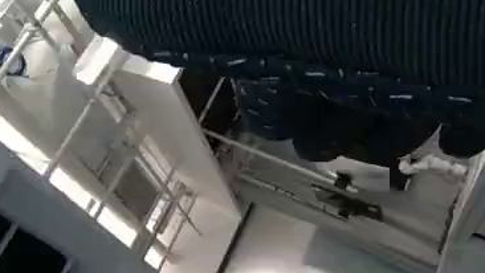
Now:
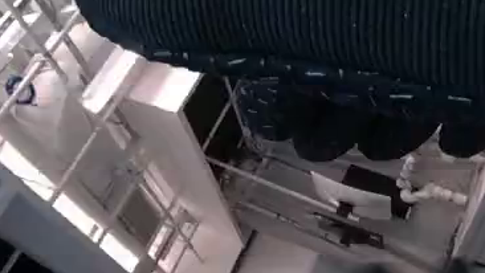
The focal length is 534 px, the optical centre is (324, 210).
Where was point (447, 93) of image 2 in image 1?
on the gripper
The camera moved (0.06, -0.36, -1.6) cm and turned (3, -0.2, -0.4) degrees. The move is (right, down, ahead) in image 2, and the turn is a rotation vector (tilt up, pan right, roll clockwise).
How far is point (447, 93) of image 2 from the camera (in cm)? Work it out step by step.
In image 1: it moves with the camera, so can't triangulate
Depth by eye ≈ 8.6 cm
